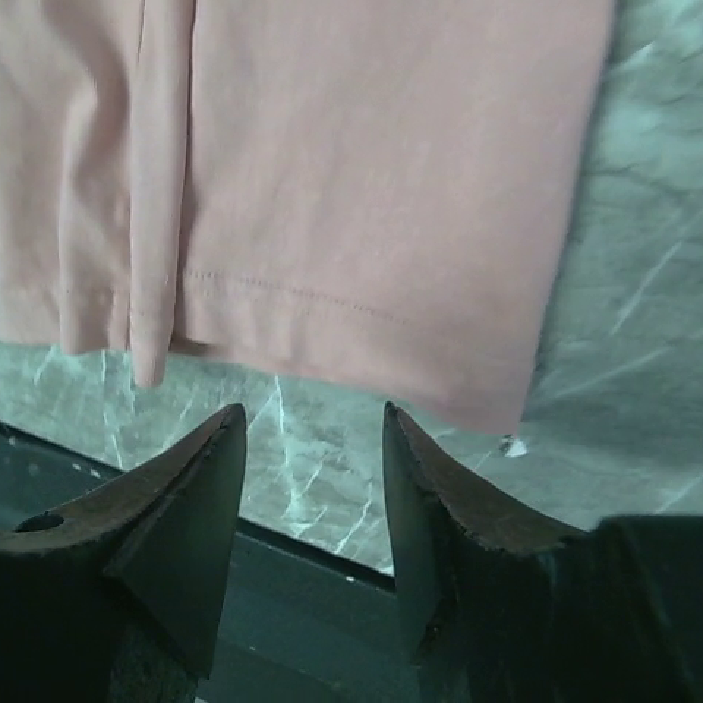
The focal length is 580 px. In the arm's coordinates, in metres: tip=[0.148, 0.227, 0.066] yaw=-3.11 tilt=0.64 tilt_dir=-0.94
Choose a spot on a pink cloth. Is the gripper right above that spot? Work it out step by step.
Pink cloth: pixel (315, 189)
Where the gripper would land: (374, 356)
Offset right in the picture ≈ -0.020 m
Offset up in the picture ≈ 0.054 m
Picture right, in the arm's axes = (cos(yaw), sin(yaw)) = (cos(-3.11), sin(-3.11)) = (-1.000, -0.032)
Picture up, in the arm's axes = (-sin(yaw), cos(yaw)) = (0.032, -1.000)
Move = offset right × picture right + offset up × picture up = -0.020 × (-1.000, -0.032) + 0.054 × (0.032, -1.000) = (0.022, -0.053) m
New position = tip + move = (0.148, 0.227) + (0.022, -0.053) = (0.170, 0.174) m
Length of the move = √(0.022² + (-0.053)²) = 0.057 m
Lined up (within 0.02 m)? 0.057 ≥ 0.02, so no
